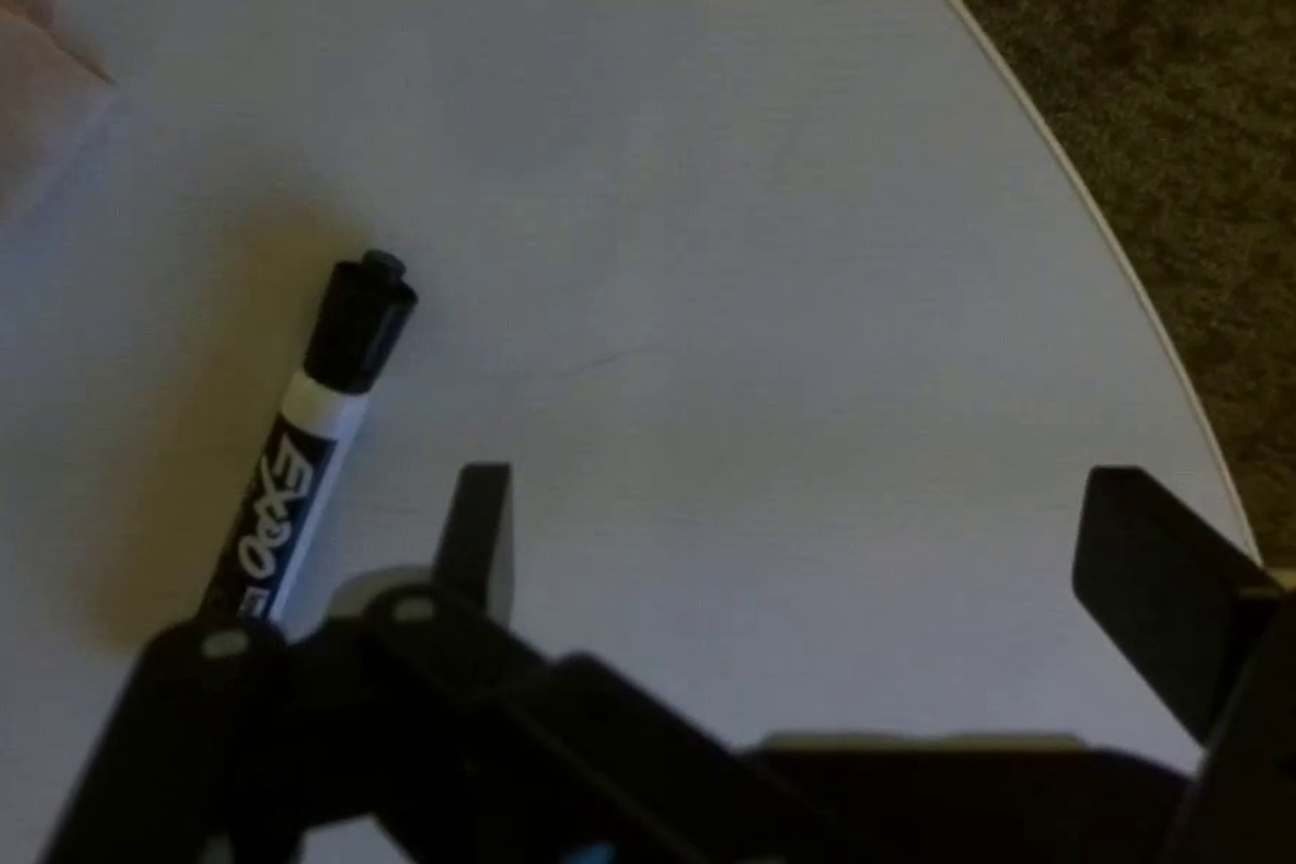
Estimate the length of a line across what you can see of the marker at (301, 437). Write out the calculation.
Physical span ≈ 1.7 cm
Edge pixels: (272, 426), (345, 455)
Apparent span = √((345 - 272)² + (455 - 426)²) = 79 px
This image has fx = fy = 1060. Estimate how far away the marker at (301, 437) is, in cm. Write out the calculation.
Depth = focal length × physical span / apparent span = 1060 × 1.7 / 79 = 22.8 cm
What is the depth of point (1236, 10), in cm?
104.3
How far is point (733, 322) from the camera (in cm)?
24.9
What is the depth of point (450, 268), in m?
0.235
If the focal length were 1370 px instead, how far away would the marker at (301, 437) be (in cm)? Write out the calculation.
Depth = focal length × physical span / apparent span = 1370 × 1.7 / 79 = 29.5 cm
